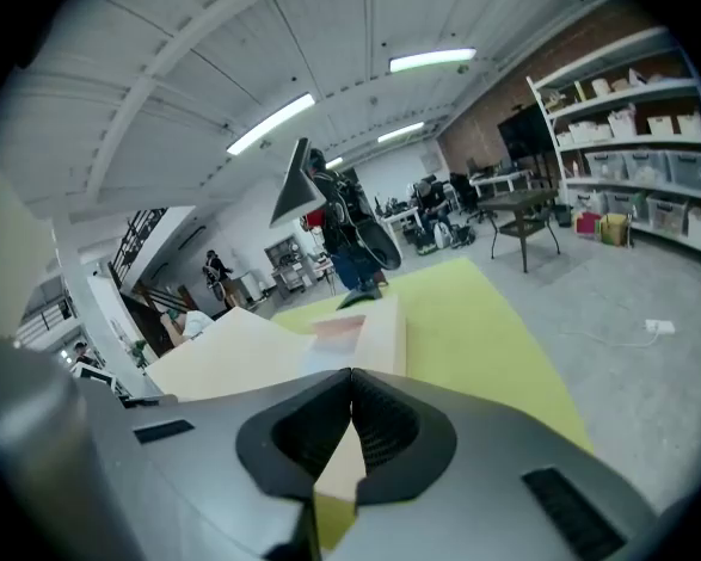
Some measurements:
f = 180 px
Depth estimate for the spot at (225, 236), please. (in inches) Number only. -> 164
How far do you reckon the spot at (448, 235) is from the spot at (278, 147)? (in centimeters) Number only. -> 357
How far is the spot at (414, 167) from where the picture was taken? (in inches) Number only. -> 189
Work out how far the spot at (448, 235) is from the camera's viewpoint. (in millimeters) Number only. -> 2761
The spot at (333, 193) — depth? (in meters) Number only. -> 1.32
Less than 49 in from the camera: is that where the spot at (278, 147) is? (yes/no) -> no
